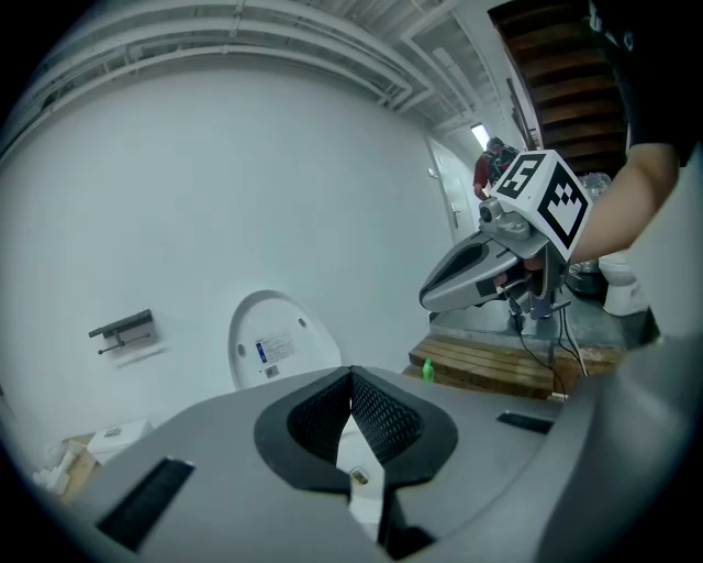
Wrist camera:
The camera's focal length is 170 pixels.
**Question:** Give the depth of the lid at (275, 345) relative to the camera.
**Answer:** I'd say 24.7 inches.

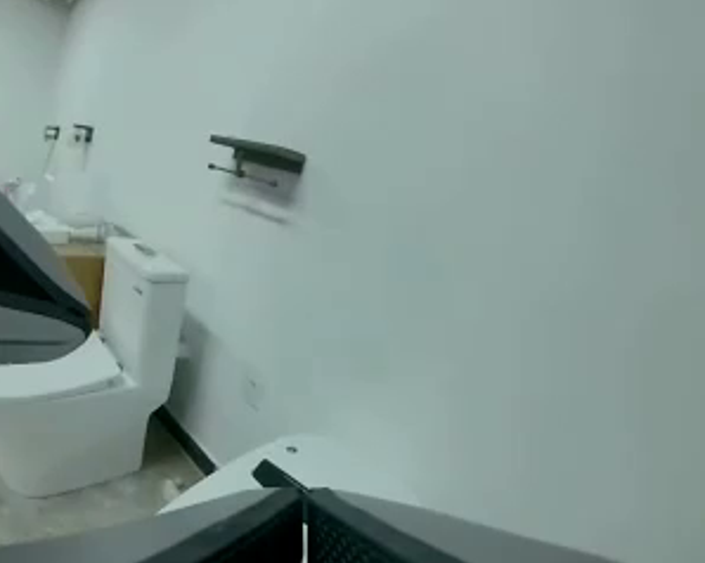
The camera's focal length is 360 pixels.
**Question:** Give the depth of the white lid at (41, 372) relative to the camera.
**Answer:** I'd say 28.8 inches.

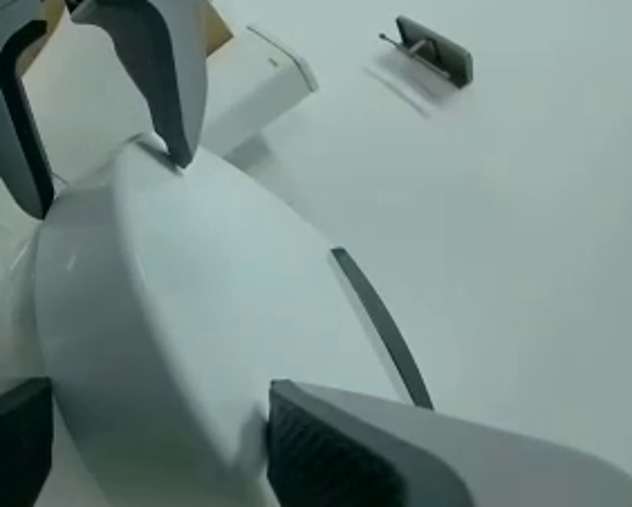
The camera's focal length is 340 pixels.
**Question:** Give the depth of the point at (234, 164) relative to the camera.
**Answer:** I'd say 43.9 inches.

